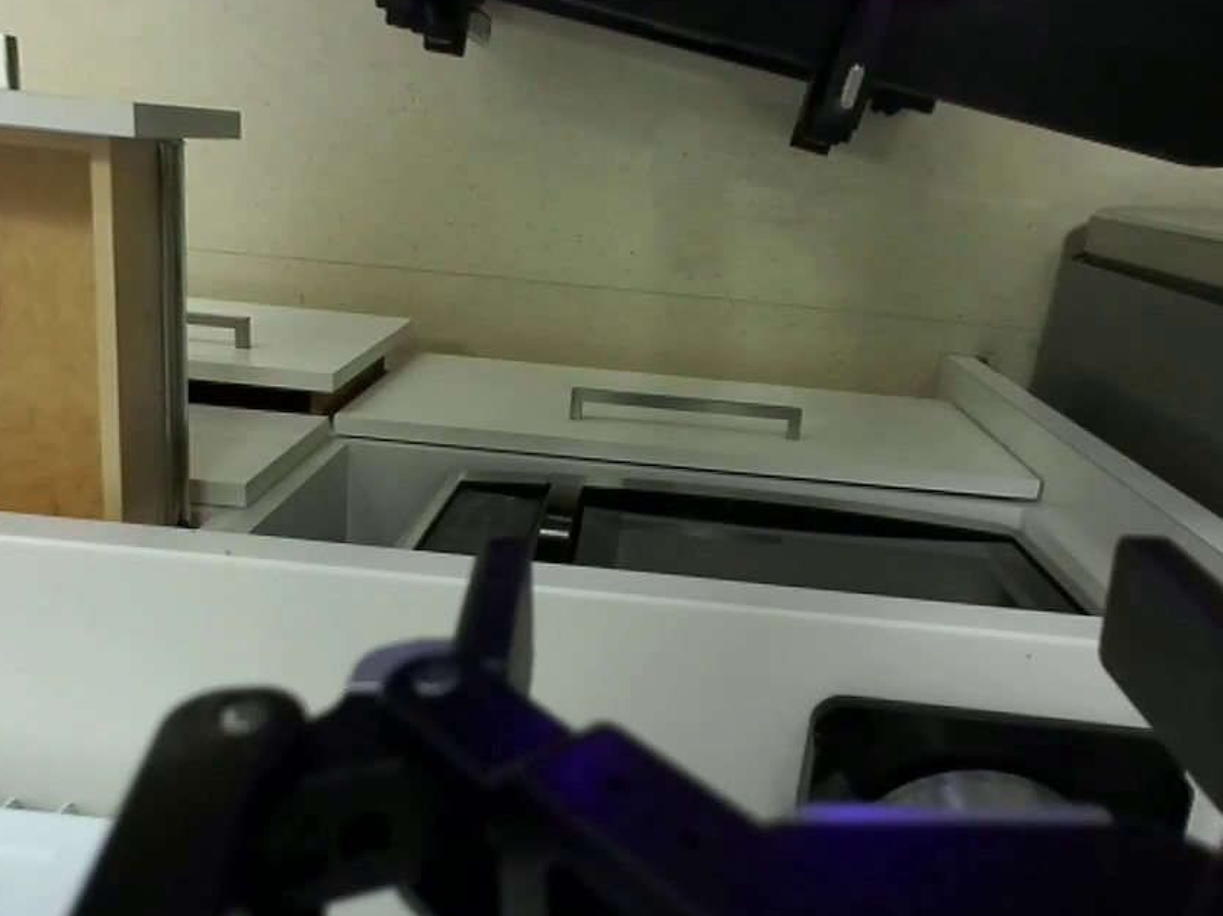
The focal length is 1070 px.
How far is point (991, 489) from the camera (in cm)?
104.9
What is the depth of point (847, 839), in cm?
9.3
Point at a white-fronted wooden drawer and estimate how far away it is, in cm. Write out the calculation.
Pixel: (462, 401)
Opposite edges: (364, 393), (1007, 452)
Span in the image = √((1007 - 364)² + (452 - 393)²) = 646 px
Physical span ≈ 70.6 cm
Depth = focal length · physical span / span in the image = 1070 · 70.6 / 646 = 116.9 cm
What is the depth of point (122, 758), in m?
0.648
